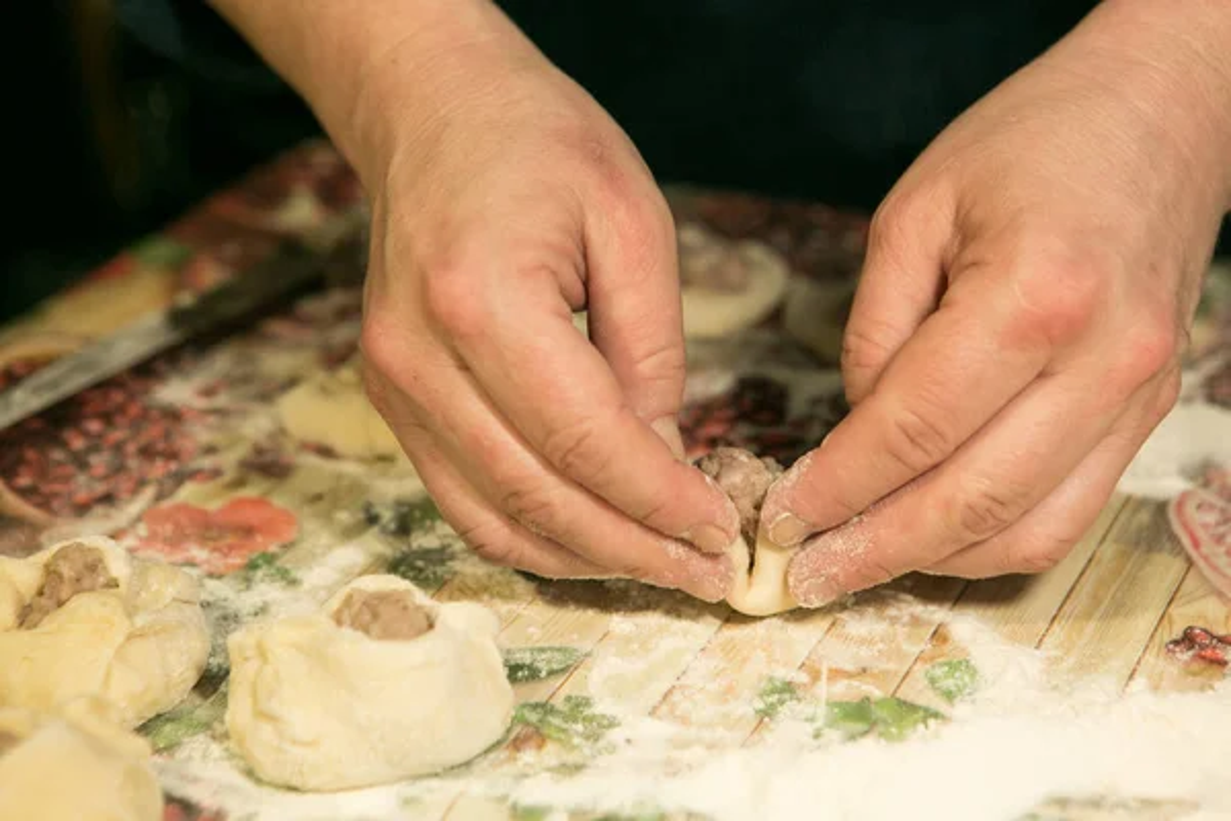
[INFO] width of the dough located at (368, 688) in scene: 63 millimetres.
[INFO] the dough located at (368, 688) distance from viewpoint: 514 millimetres.
